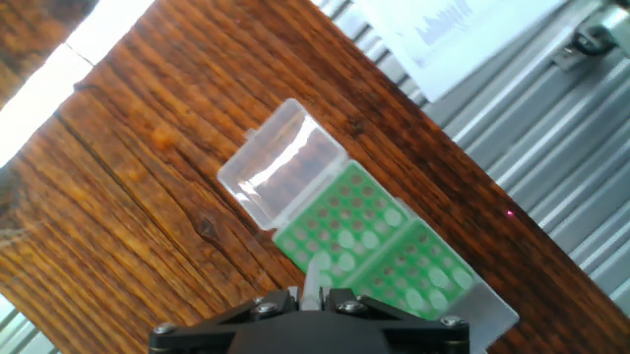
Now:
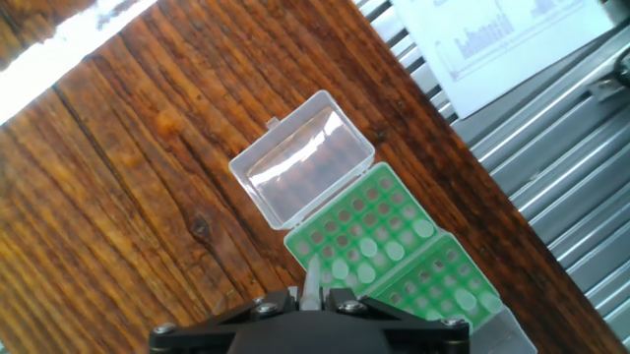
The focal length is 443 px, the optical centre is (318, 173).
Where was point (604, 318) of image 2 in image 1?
[590, 275]
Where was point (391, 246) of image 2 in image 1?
[367, 236]
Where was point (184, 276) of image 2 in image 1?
[199, 273]
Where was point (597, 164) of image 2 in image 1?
[570, 130]
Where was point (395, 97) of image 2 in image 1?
[366, 90]
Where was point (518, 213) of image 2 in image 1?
[496, 186]
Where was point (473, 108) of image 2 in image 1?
[443, 91]
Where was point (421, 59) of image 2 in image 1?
[387, 51]
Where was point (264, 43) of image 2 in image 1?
[238, 54]
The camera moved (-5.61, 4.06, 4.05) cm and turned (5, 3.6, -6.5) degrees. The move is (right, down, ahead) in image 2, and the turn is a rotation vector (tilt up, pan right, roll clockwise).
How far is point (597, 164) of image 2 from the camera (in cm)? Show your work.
Match in image 1: (570, 130)
Lens distortion: small
Without the rotation = (570, 130) rotated by (-5, -3.6, 6.5) degrees = (535, 196)
Parallax in x = 535 − 597 = -62 px
Pixels from centre = 535 − 318 = 217 px
Depth = (focal length × move right − pixels from centre × move ahead) / parallax = (443 × (-5.61) − 217 × 4.05) / (-62) = (-2485.23 − 878.85) / (-62) = -3364.08 / (-62) = 54.3 cm
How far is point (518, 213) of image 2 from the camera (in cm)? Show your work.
Match in image 1: (496, 186)
Lens distortion: small
Without the rotation = (496, 186) rotated by (-5, -3.6, 6.5) degrees = (461, 242)
Parallax in x = 461 − 518 = -57 px
Pixels from centre = 461 − 318 = 143 px
Depth = (focal length × move right − pixels from centre × move ahead) / parallax = (443 × (-5.61) − 143 × 4.05) / (-57) = (-2485.23 − 579.15) / (-57) = -3064.38 / (-57) = 53.8 cm
